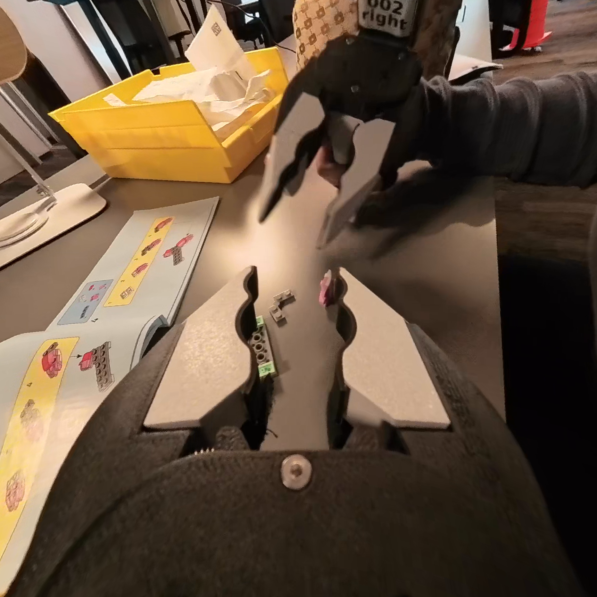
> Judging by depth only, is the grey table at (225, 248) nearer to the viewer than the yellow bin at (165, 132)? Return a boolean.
true
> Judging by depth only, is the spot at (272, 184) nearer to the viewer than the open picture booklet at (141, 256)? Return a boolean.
true
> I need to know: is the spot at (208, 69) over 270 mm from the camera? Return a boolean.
true
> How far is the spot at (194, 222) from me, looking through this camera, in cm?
~31.3 cm
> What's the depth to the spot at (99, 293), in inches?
~10.3 in
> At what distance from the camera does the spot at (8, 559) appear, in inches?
~5.5 in
